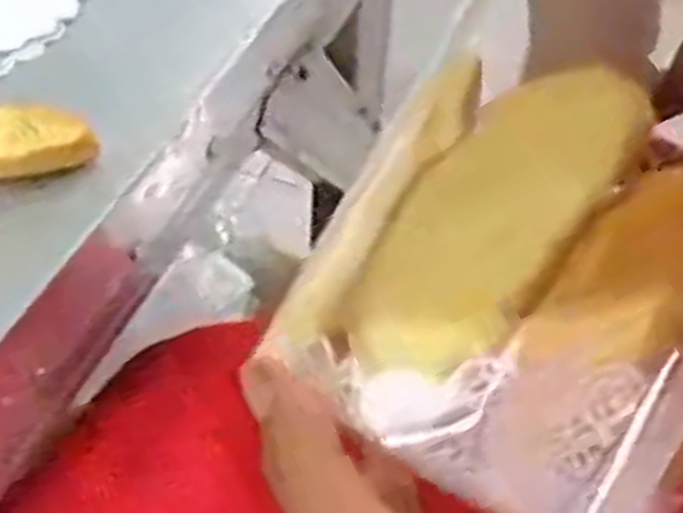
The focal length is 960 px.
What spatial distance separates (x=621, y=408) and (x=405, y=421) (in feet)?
0.179

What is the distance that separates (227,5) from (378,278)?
0.393 m

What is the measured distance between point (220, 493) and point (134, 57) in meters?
0.240

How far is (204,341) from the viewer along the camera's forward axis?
583 millimetres

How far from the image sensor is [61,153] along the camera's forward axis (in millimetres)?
444

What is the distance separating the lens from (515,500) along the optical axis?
0.762ft

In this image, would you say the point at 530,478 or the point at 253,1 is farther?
the point at 253,1

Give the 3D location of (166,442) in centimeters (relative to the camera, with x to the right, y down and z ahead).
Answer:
(-8.6, 9.1, 46.5)

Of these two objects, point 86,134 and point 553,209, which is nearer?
point 553,209

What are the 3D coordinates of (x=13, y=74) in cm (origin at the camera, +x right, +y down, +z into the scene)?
(-17.4, -9.6, 50.6)

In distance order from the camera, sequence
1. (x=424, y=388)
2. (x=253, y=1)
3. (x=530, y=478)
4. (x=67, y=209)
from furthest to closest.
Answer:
(x=253, y=1), (x=67, y=209), (x=530, y=478), (x=424, y=388)

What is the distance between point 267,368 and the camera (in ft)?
0.706

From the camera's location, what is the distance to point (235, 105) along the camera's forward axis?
535mm

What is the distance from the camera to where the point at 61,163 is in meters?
0.446

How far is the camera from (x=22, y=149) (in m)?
0.442

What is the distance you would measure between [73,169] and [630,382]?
0.304m

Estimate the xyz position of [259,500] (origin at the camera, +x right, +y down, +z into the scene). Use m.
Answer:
(-0.041, 0.120, 0.469)

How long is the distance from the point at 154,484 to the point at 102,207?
13.5 cm

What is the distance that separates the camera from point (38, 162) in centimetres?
44.3

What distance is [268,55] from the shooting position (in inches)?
22.22

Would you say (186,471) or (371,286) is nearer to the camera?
(371,286)

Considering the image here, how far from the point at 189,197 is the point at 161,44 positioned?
0.094 m

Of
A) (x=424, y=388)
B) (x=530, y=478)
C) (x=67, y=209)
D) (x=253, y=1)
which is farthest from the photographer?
(x=253, y=1)
